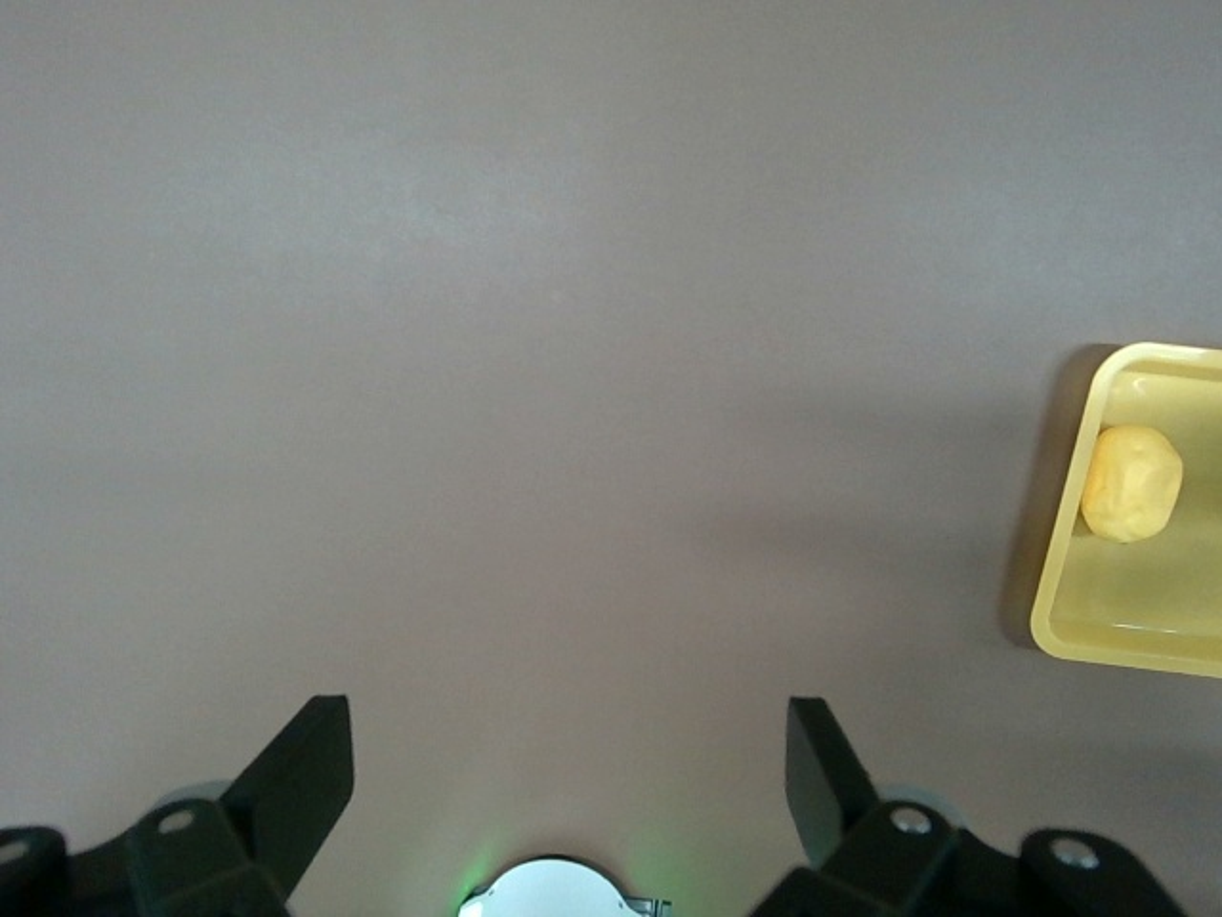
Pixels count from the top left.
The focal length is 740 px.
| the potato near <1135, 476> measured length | 3.6 inches |
